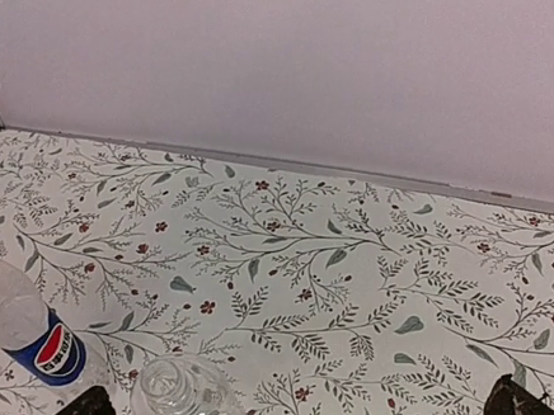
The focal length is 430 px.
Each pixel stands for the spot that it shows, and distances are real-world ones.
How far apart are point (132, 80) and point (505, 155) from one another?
21.24 inches

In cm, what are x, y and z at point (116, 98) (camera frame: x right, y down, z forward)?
(-25.9, -17.3, 64.8)

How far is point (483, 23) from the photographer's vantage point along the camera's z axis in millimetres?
398

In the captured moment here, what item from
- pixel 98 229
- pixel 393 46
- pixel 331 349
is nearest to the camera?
pixel 331 349

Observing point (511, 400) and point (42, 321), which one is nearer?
point (511, 400)

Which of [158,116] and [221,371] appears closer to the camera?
[221,371]

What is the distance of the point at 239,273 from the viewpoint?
492mm

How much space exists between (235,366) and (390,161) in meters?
0.337

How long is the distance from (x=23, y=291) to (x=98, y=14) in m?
0.429

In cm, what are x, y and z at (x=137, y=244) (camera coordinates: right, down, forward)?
(-17.8, 4.8, 53.4)

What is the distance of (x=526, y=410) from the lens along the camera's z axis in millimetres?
73

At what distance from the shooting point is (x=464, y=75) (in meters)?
0.450

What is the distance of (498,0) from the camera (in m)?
0.374

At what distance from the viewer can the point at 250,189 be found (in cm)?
58.4

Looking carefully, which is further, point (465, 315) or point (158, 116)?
point (158, 116)

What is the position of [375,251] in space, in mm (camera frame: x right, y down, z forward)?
(114, 52, 495)

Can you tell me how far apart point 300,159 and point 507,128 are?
0.291m

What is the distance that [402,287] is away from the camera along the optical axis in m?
0.457

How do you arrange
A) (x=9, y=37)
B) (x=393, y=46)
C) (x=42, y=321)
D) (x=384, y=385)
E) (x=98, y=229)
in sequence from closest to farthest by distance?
(x=42, y=321) → (x=384, y=385) → (x=393, y=46) → (x=98, y=229) → (x=9, y=37)

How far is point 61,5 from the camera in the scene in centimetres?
54.4

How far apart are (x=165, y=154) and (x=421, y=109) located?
1.259 ft

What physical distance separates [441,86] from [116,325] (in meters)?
0.464

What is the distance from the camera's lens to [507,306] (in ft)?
1.385
